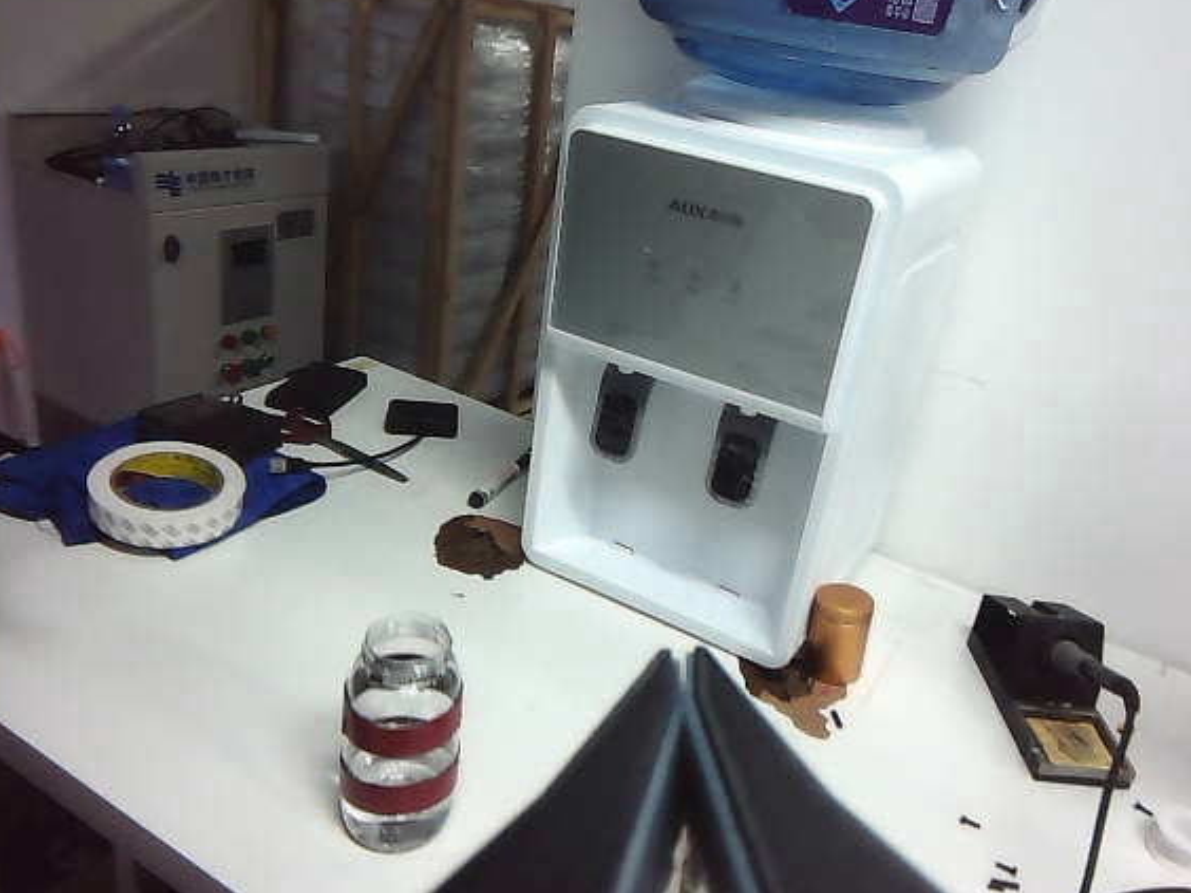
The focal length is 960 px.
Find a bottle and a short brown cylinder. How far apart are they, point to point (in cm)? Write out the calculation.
Bottle: pixel (402, 693), depth ≈ 50.6 cm
Short brown cylinder: pixel (843, 609), depth ≈ 72.8 cm
Gap across the image ≈ 27.3 cm
Depth gap = 72.8 - 50.6 = 22.2 cm
Distance = √(gap across the image² + depth gap²) = √(27.3² + 22.2²) = 35.2 cm
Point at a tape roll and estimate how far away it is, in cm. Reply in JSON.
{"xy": [129, 520], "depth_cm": 73.1}
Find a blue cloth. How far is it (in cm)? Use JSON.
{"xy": [41, 482], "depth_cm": 79.4}
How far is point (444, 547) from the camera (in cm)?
83.4
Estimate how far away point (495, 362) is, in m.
2.712
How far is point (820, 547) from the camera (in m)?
0.712
